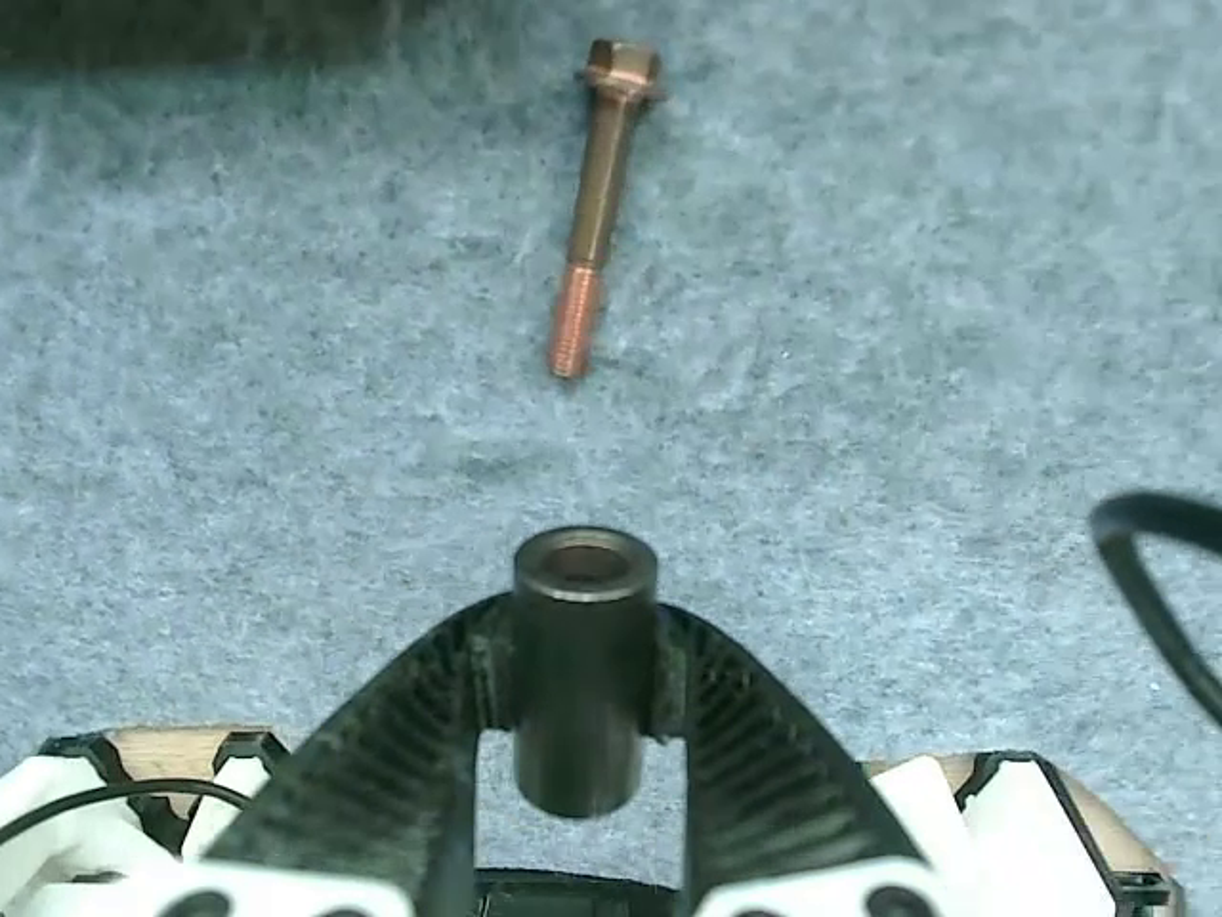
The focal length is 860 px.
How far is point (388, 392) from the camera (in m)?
0.22
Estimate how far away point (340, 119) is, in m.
0.20
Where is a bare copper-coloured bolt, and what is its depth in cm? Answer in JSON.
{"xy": [621, 71], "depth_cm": 18.0}
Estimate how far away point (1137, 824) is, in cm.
25.7
